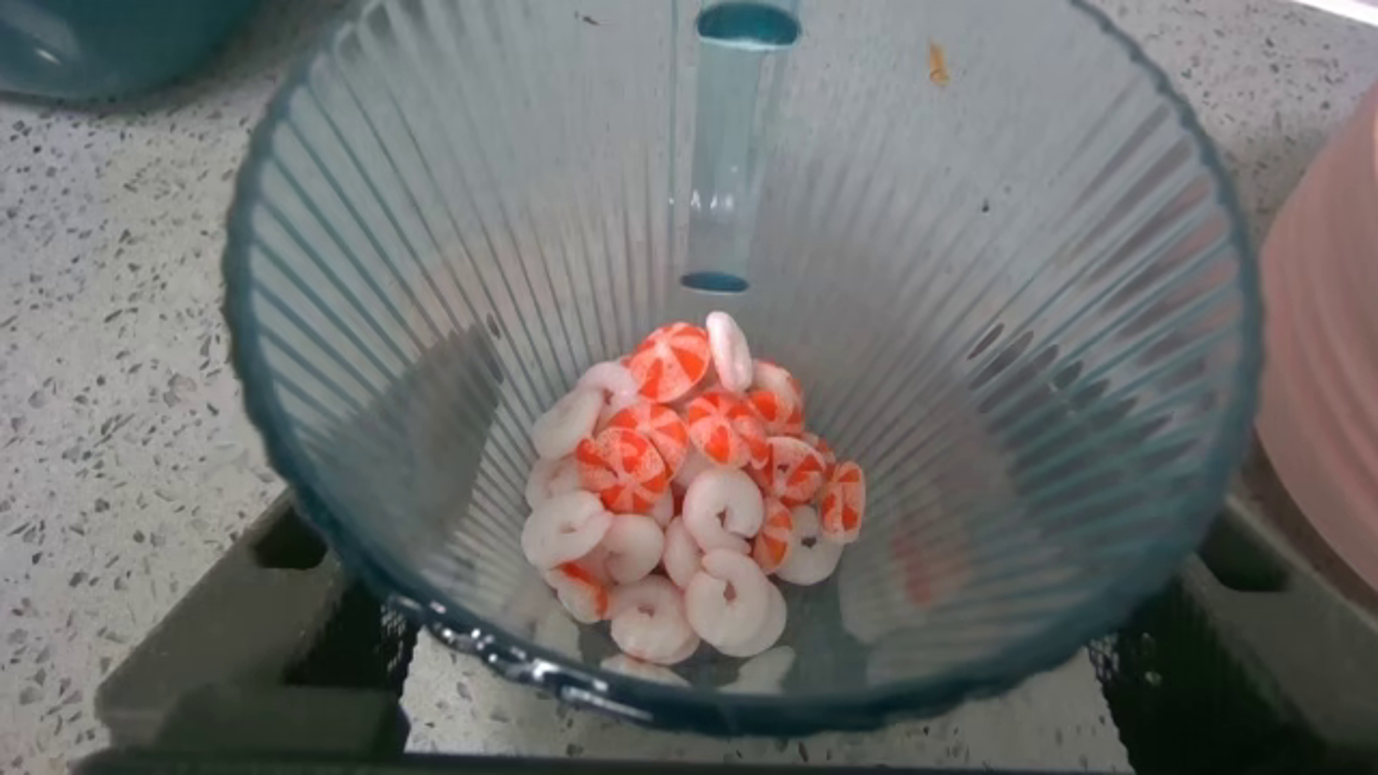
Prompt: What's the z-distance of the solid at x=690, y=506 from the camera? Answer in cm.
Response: The solid at x=690, y=506 lies at roughly 12.1 centimetres from the camera.

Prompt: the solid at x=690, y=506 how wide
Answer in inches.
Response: A grasp on the solid at x=690, y=506 requires a jaw opening of about 0.6 inches.

